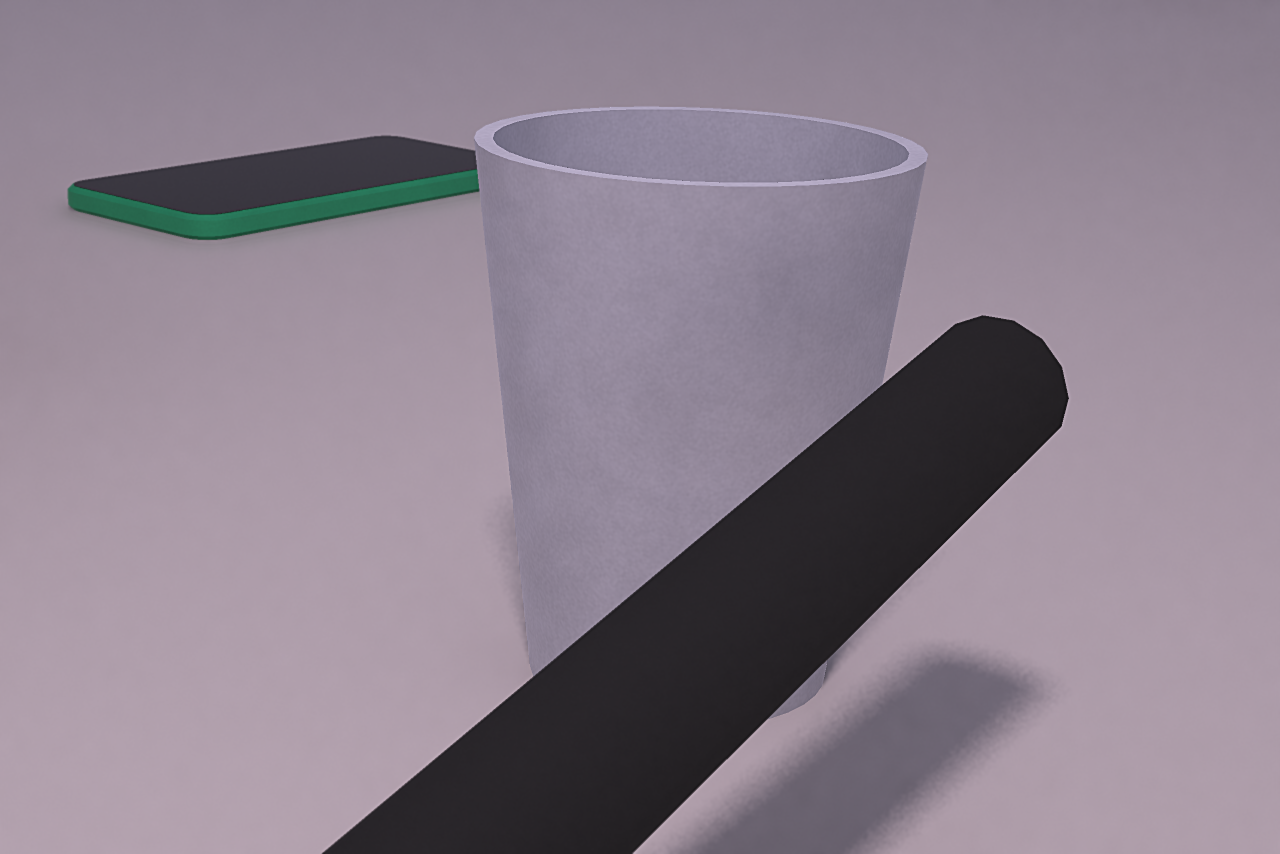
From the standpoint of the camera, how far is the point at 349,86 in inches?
39.50

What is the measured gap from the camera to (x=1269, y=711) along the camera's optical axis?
37.4 centimetres

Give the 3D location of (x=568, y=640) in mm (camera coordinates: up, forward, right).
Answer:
(-35, 361, -12)

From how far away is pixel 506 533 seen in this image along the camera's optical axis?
0.45 m

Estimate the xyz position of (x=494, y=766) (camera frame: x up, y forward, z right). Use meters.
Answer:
(-0.035, 0.225, -0.015)

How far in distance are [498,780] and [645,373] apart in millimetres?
120

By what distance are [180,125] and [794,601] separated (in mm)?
675

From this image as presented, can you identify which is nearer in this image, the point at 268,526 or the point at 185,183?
the point at 268,526

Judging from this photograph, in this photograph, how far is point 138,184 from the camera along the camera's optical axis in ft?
2.39

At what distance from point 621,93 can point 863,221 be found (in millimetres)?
692

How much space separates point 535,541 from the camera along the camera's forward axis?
14.21 inches

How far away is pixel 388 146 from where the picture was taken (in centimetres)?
81.3

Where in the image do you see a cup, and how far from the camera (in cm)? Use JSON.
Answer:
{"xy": [676, 326], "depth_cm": 33.1}

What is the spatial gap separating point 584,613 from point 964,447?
0.283 feet

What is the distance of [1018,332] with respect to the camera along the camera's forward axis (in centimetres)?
31.5

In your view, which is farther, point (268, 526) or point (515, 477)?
point (268, 526)

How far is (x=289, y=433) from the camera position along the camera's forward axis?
0.50m
